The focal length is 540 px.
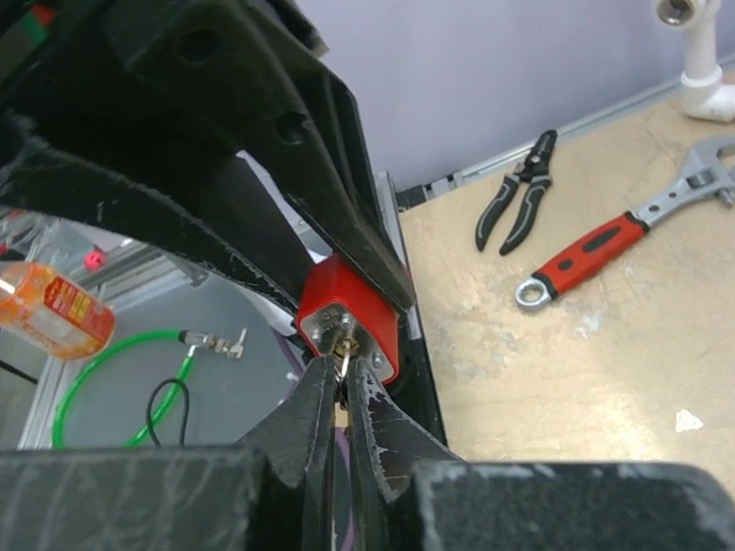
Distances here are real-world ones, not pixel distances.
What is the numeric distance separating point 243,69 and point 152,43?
0.064 ft

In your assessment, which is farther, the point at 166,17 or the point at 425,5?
the point at 425,5

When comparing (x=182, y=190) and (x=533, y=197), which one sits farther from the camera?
(x=533, y=197)

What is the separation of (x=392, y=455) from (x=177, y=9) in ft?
0.27

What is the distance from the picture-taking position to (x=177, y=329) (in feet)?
2.34

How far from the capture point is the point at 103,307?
0.76 meters

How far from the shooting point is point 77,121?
113 millimetres

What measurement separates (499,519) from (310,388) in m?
0.09

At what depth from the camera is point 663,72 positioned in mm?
642

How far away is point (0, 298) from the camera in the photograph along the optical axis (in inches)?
25.82

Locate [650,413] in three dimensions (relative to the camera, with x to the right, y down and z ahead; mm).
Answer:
(215, 105, 411)

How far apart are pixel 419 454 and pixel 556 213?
20.68 inches

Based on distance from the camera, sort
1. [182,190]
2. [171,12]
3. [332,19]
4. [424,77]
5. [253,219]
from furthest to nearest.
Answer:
[424,77] > [332,19] > [253,219] > [182,190] > [171,12]

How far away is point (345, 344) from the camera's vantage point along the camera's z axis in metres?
0.15

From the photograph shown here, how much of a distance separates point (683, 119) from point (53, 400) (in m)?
0.86

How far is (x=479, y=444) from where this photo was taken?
0.45 meters

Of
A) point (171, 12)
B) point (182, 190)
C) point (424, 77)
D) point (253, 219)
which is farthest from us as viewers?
point (424, 77)

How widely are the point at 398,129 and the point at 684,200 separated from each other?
0.33 m

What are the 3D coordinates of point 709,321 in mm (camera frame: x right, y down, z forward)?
(272, 37, 431)

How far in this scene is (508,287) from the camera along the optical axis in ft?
1.75

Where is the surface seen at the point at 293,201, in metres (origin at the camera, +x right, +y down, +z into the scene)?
(-0.020, -0.019, 0.142)

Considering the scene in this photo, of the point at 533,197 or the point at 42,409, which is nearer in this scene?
the point at 533,197

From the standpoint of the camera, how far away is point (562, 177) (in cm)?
58.4
